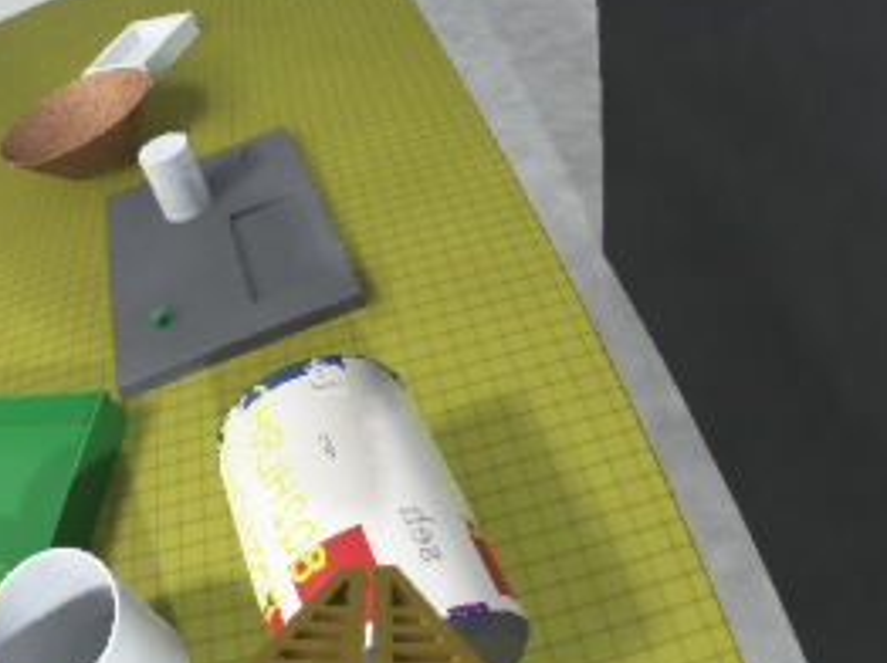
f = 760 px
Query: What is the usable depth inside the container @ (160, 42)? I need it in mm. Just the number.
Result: 17
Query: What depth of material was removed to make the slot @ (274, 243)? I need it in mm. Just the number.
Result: 4
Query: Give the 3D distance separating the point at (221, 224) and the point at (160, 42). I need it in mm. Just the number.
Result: 286
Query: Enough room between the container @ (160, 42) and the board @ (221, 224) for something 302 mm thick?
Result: no
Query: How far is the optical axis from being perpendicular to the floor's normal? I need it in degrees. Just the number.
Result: 47
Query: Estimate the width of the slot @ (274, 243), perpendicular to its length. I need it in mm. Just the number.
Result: 40
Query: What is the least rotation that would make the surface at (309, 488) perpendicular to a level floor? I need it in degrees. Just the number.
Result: 80
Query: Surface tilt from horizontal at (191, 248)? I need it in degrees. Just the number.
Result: 0
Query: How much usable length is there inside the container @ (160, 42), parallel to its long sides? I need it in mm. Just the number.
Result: 84
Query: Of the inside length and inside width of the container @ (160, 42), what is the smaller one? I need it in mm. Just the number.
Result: 55
